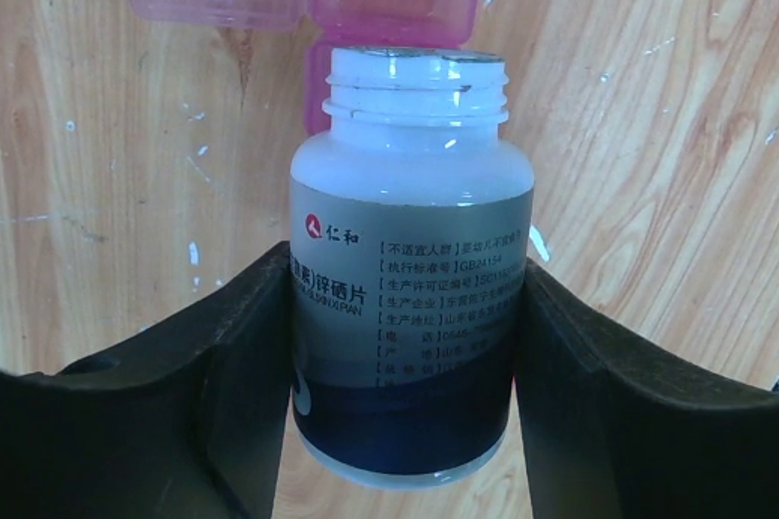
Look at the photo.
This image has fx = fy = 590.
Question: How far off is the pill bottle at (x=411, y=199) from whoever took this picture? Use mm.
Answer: 101 mm from the camera.

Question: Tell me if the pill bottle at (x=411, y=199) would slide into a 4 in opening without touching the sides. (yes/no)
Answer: yes

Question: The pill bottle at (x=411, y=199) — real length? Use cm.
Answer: It measures roughly 8.5 cm.

